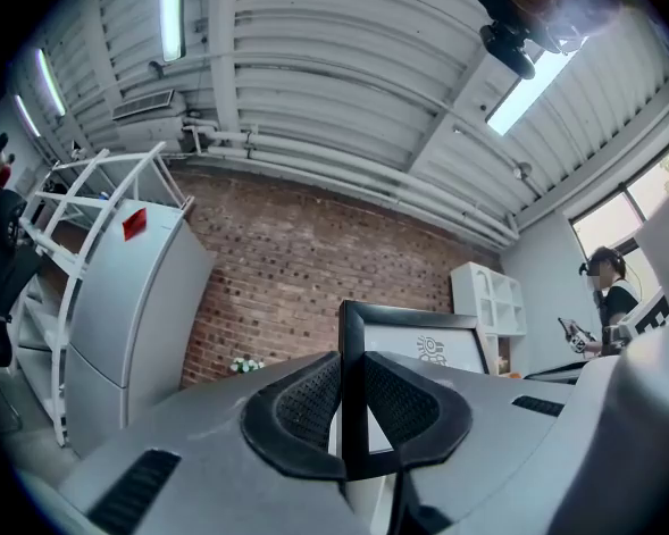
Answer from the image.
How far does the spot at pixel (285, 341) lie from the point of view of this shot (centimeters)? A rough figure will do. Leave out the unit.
109
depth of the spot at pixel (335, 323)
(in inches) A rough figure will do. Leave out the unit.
47
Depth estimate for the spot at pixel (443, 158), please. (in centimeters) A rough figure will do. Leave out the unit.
137
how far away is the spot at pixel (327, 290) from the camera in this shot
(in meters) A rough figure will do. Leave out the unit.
1.28
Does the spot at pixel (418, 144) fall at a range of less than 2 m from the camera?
Yes
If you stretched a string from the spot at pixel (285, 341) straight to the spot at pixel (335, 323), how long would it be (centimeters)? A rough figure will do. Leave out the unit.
37
